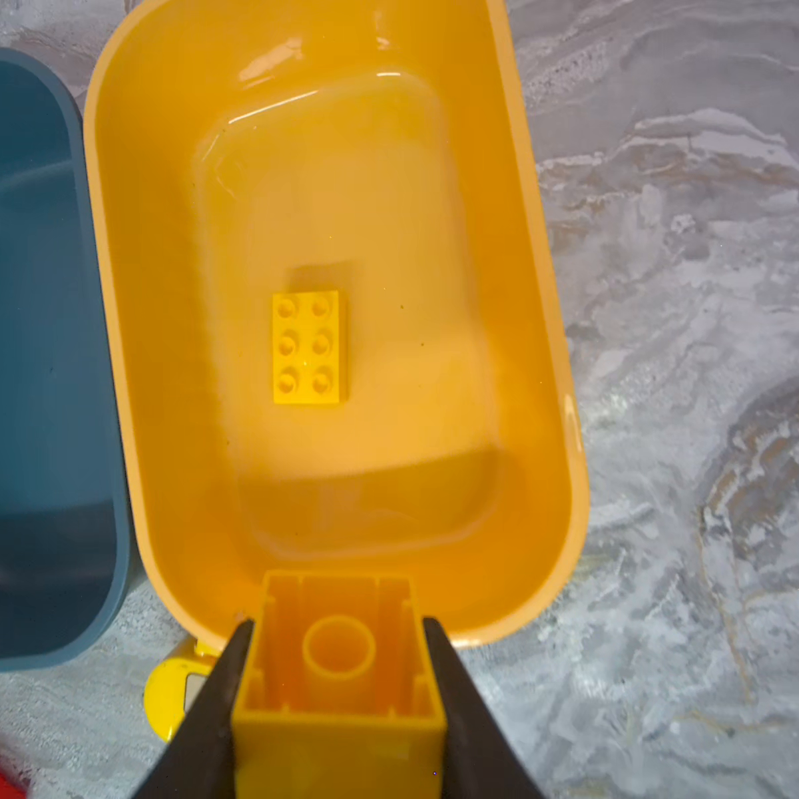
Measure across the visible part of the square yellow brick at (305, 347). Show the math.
Physical size ≈ 3.3 cm
Edges: (271, 348), (344, 347)
Size in the image = √((344 - 271)² + (348 - 347)²) = 73 px
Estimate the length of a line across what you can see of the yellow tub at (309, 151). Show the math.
Physical size ≈ 16.1 cm
Edges: (111, 349), (554, 289)
Size in the image = √((554 - 111)² + (349 - 289)²) = 447 px
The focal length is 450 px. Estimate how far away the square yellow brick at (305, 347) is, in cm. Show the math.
Depth = focal length · physical size / size in the image = 450 · 3.3 / 73 = 20.3 cm
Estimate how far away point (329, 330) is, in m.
0.203
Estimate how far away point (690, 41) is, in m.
0.199
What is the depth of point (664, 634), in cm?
19.8
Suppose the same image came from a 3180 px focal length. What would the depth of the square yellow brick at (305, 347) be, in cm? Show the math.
Depth = focal length · physical size / size in the image = 3180 · 3.3 / 73 = 143.8 cm
